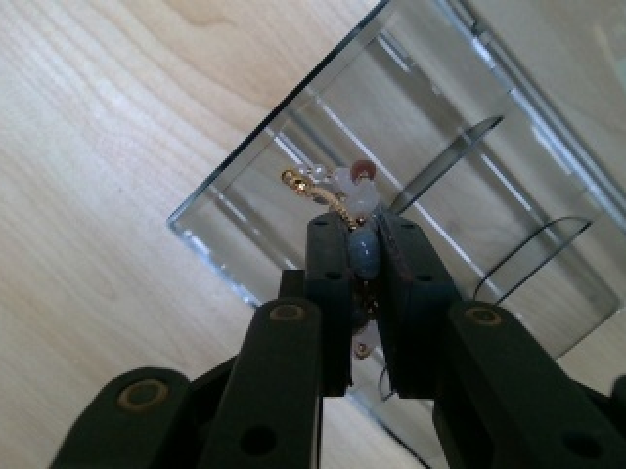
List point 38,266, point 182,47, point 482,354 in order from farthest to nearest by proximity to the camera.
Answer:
1. point 38,266
2. point 182,47
3. point 482,354

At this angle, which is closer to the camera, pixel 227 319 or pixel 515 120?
pixel 515 120

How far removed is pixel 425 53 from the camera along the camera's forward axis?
183 mm

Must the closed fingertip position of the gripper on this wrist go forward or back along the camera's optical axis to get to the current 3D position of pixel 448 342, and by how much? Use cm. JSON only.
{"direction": "back", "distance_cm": 3.9}

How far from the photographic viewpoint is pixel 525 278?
0.20 meters

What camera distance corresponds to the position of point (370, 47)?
18.3 centimetres

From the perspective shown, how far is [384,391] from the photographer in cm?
21.7

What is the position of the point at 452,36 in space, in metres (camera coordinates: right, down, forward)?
(0.061, -0.086, 0.182)

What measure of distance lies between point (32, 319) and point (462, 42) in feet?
0.80

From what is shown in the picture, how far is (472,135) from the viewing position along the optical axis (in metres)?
0.19

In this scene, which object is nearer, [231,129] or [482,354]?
[482,354]

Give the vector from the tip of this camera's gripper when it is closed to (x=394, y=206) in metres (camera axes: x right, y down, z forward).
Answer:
(0.026, -0.022, 0.085)

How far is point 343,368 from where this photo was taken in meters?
0.09

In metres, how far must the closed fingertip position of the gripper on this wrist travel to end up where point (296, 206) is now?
0.09

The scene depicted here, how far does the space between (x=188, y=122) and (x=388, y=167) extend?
0.09 meters

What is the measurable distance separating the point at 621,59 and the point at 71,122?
24.7 centimetres

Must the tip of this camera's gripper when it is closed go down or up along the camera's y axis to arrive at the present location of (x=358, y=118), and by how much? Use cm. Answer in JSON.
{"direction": "up", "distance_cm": 6.1}

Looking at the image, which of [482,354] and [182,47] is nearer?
[482,354]

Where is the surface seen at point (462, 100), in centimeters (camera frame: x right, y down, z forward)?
(6.7, -6.0, 18.7)

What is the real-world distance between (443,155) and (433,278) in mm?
127

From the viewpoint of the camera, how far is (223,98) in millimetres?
190

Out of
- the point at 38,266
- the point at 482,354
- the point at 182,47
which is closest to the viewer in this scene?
the point at 482,354

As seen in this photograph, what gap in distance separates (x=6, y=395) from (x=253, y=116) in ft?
0.63

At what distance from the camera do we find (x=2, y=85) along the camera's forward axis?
19.2cm

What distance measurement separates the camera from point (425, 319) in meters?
0.08

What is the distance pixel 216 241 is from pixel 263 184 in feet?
0.12

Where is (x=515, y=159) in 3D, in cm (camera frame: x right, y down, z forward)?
(9.3, -3.5, 19.1)
